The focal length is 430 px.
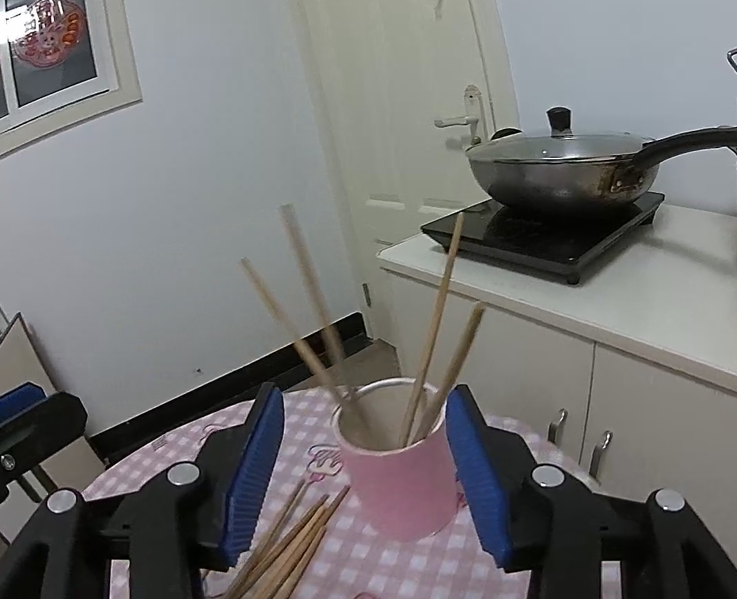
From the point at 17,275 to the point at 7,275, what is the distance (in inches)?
1.82

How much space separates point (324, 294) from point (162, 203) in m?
0.81

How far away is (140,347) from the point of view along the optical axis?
1.52 metres

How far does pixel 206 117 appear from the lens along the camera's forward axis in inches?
56.50

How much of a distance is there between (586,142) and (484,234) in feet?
0.76

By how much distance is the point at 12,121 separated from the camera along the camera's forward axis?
1085 mm

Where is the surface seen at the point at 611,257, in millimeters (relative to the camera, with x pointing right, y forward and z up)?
(335, 521, 55)

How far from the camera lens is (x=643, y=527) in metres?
0.06

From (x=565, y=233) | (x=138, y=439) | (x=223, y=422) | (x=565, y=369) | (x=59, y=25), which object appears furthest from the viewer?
(x=138, y=439)

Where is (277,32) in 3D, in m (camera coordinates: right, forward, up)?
(-0.366, 1.467, 1.082)

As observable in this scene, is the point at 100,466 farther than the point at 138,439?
No

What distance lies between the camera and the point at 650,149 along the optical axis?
0.39 meters

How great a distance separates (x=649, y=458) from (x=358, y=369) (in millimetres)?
1481

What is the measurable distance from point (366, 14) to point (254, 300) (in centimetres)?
118.2

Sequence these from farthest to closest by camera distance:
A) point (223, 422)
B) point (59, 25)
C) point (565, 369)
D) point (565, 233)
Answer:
point (59, 25), point (565, 233), point (223, 422), point (565, 369)

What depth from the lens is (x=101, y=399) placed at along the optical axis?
1466 millimetres

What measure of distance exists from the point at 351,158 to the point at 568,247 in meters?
1.22

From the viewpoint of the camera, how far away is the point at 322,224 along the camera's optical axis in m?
1.81

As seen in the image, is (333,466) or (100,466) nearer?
(333,466)

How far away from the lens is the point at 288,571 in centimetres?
28.4

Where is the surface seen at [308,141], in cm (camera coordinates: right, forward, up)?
(-24.6, 167.8, 65.2)

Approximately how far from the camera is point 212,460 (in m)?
0.08

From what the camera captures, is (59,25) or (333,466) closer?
(333,466)
